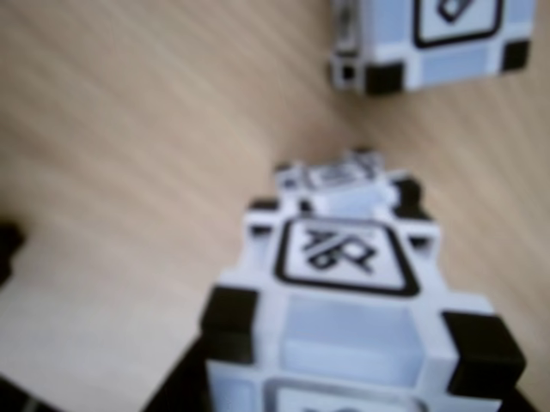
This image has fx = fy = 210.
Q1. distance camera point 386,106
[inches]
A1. 5

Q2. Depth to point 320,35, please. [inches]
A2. 4

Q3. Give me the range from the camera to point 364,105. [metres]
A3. 0.12

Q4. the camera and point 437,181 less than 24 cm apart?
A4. yep

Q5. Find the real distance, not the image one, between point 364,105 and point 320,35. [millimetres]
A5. 44

